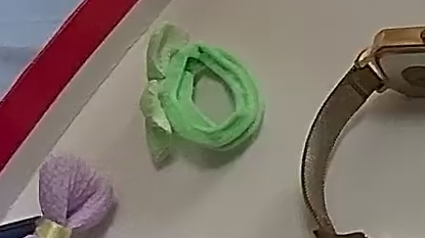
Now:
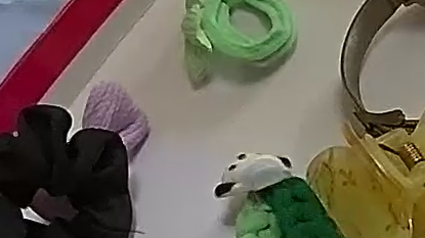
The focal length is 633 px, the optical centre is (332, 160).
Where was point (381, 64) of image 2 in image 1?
[348, 162]
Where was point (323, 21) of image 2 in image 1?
[291, 100]
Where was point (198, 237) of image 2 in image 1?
out of view
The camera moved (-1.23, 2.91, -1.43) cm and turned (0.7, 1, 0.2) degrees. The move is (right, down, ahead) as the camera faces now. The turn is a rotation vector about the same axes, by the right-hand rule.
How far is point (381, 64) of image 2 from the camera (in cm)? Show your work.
In image 1: (348, 162)
Lens distortion: small
With the camera's turn undone = (348, 162) rotated by (-0.7, -1, -0.2) degrees = (337, 170)
Shift in y = 170 - 64 = 106 px
Pixels from centre = 170 - 160 = 10 px
Depth = (focal length * move down - pixels from centre * move ahead) / shift = (633 * 2.91 - 10 * (-1.43)) / 106 = (1842.03 - (-14.3)) / 106 = 1856.33 / 106 = 17.5 cm
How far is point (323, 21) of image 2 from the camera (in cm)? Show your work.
In image 1: (291, 100)
Lens distortion: small
With the camera's turn undone = (291, 100) rotated by (-0.7, -1, -0.2) degrees = (280, 108)
Shift in y = 108 - 21 = 87 px
Pixels from centre = 108 - 160 = -52 px
Depth = (focal length * move down - pixels from centre * move ahead) / shift = (633 * 2.91 - (-52) * (-1.43)) / 87 = (1842.03 - 74.36) / 87 = 1767.67 / 87 = 20.3 cm
